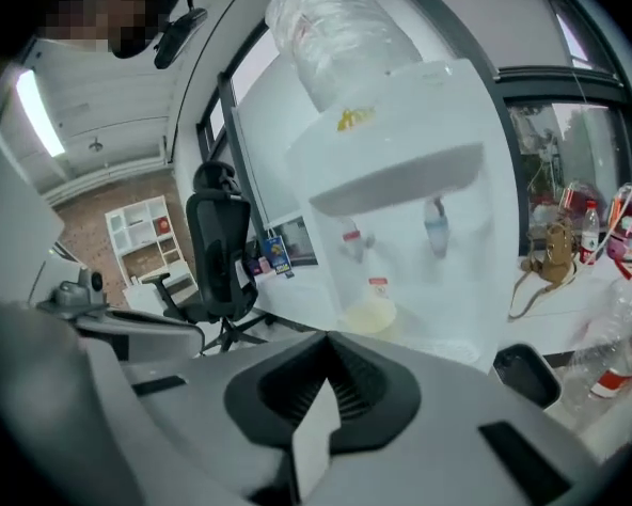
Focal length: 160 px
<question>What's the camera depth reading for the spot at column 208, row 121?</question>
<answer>156.8 cm</answer>
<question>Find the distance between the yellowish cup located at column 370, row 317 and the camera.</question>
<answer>23.6 cm</answer>
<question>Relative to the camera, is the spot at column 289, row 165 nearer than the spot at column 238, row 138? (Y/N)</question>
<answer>Y</answer>
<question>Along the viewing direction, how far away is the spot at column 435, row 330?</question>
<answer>22.7 cm</answer>
